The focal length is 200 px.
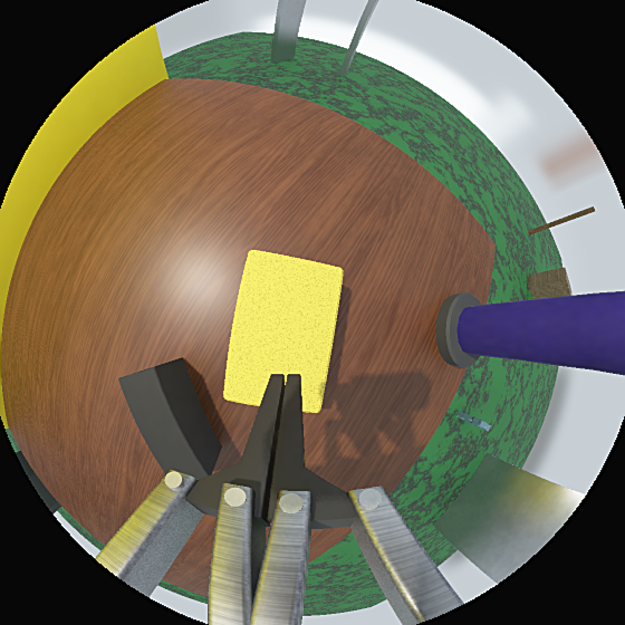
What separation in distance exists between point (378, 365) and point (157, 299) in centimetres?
21.9

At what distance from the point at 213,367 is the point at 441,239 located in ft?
0.96

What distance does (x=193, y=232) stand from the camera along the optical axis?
0.531 feet

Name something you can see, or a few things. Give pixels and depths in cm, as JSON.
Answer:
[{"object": "sponge", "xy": [282, 327], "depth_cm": 13.5}, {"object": "box", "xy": [172, 419], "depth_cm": 10.3}]

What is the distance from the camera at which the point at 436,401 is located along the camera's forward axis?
198mm

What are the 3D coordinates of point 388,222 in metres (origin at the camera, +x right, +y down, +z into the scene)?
(0.084, -0.099, 0.200)

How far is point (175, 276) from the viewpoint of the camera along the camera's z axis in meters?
0.16

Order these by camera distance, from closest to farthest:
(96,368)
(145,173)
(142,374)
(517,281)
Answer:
(142,374), (96,368), (145,173), (517,281)

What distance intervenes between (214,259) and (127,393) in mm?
134

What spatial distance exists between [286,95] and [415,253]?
32.6cm

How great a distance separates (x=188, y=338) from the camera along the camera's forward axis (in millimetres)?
156

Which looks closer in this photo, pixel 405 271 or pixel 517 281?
pixel 405 271

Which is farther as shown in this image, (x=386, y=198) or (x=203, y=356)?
(x=386, y=198)

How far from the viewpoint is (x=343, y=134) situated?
0.20 metres

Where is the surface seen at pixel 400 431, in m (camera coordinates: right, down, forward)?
(0.097, 0.132, 0.186)

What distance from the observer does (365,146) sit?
206 mm

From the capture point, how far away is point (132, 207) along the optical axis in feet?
0.48

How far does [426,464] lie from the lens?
3.073 ft
